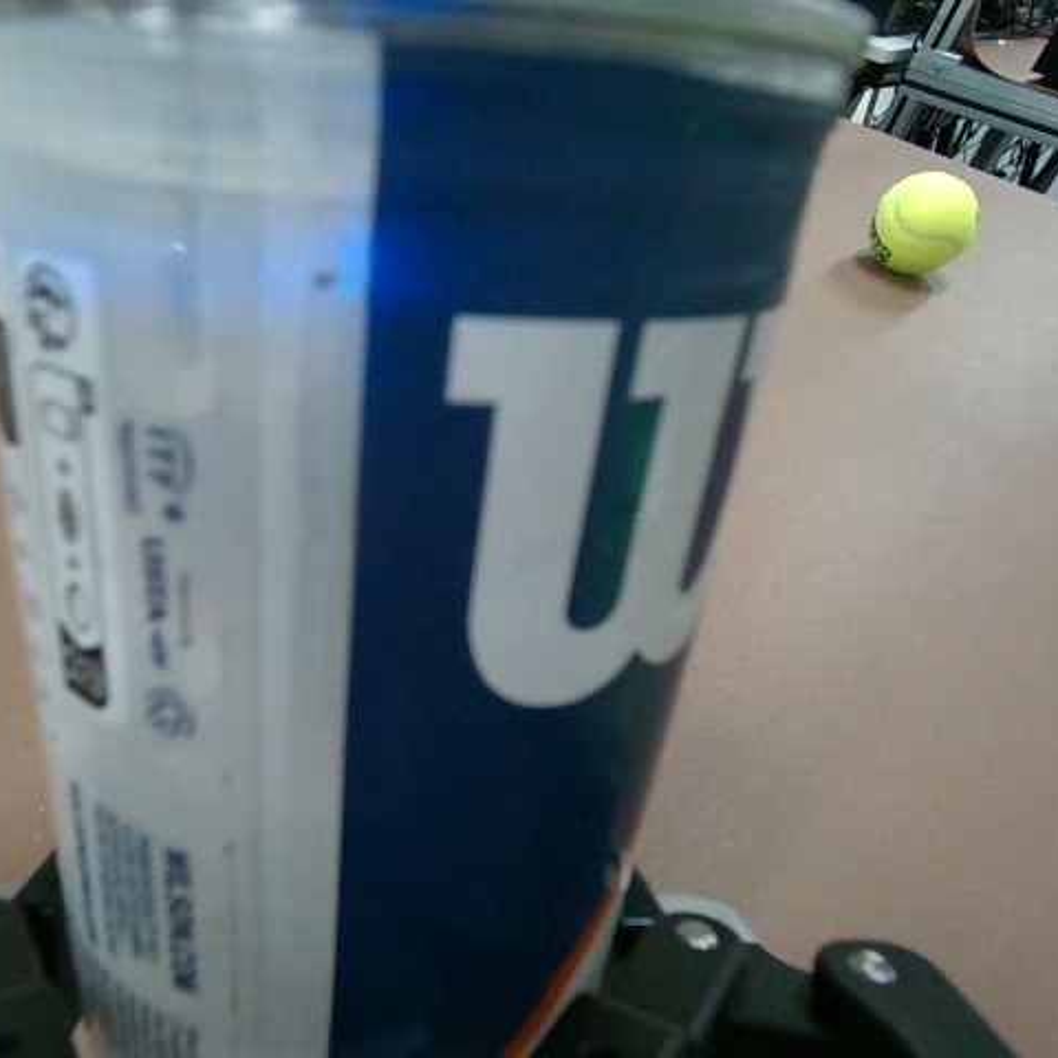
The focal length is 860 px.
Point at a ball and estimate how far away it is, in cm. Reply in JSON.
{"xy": [924, 219], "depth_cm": 59.2}
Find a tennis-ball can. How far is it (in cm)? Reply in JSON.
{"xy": [378, 298], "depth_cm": 6.1}
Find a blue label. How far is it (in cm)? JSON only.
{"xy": [587, 219], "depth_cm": 6.1}
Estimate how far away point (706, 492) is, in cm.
7.7
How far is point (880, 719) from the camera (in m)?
0.299
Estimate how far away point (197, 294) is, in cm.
6.2
